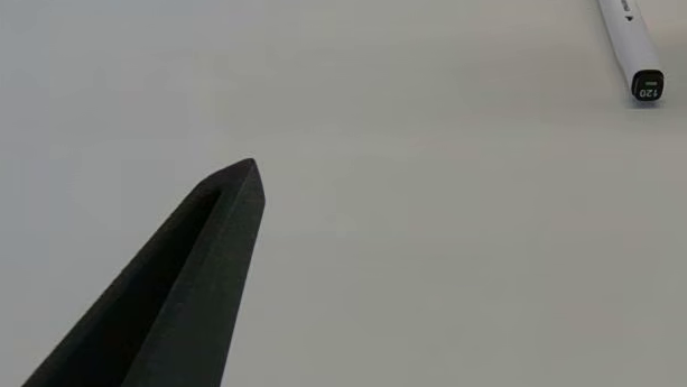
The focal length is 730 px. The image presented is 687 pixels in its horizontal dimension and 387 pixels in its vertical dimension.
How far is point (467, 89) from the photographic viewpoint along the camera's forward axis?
1.015 ft

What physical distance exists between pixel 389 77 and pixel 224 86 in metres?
0.072

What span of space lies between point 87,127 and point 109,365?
0.826 ft

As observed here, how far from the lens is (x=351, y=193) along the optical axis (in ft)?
0.881

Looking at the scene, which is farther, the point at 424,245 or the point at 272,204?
the point at 272,204

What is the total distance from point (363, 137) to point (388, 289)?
8.1cm

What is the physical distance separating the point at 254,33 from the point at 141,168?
0.340ft

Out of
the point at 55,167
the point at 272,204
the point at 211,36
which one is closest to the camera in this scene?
the point at 272,204

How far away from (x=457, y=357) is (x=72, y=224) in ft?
0.486

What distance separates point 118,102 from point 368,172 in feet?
0.400

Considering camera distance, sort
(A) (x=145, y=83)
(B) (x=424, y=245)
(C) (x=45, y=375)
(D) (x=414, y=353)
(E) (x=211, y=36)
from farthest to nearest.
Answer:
(E) (x=211, y=36)
(A) (x=145, y=83)
(B) (x=424, y=245)
(D) (x=414, y=353)
(C) (x=45, y=375)

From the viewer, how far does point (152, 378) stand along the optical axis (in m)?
0.083

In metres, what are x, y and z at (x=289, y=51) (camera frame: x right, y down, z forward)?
(-0.023, -0.066, 0.350)

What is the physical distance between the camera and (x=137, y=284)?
9.5 centimetres

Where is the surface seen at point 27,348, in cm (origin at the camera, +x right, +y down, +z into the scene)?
(-9.2, 4.7, 23.7)

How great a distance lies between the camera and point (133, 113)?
0.326m

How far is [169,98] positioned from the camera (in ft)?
1.089

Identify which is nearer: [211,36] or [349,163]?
[349,163]

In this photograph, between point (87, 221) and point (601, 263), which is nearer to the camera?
point (601, 263)

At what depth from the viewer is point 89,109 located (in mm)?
333

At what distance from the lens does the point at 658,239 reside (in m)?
0.230

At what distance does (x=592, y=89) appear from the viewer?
29.8 cm

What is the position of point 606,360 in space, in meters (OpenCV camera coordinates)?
(0.076, 0.049, 0.198)
